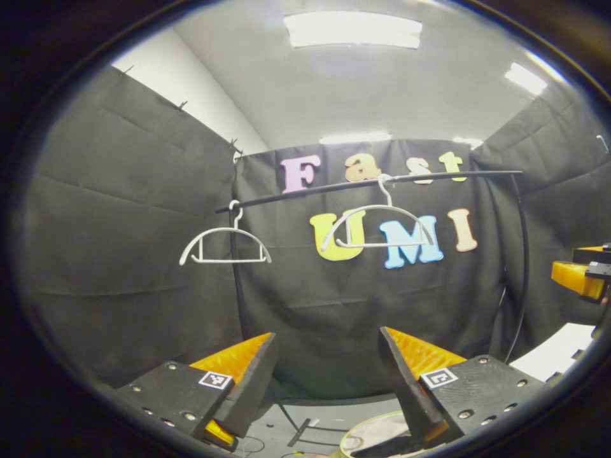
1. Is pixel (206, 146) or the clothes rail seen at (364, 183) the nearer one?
clothes rail seen at (364, 183)
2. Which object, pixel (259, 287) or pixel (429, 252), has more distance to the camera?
pixel (259, 287)
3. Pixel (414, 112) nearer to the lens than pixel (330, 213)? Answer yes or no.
no
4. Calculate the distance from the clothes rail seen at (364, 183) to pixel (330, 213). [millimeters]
702
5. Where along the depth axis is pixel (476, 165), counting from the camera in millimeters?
958
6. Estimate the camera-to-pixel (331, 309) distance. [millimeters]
1009
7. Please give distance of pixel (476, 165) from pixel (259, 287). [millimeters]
1686
